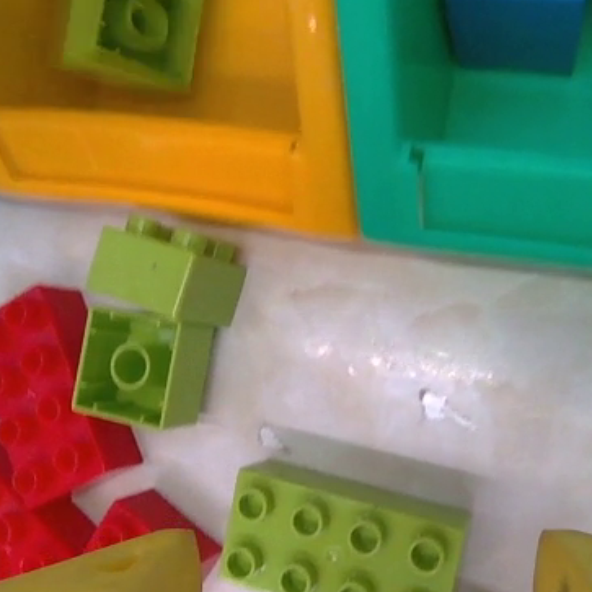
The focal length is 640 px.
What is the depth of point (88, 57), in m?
0.175
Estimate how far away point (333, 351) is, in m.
0.193
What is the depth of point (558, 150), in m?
0.176
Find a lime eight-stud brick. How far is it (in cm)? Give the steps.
Location: (366, 556)
Edges: (231, 522), (455, 581)
Apparent size = √((455 - 231)² + (581 - 522)²) = 232 px
Physical size ≈ 6.3 cm
Depth = focal length · physical size / apparent size = 640 · 6.3 / 232 = 17.4 cm
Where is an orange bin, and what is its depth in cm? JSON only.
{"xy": [250, 149], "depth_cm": 15.6}
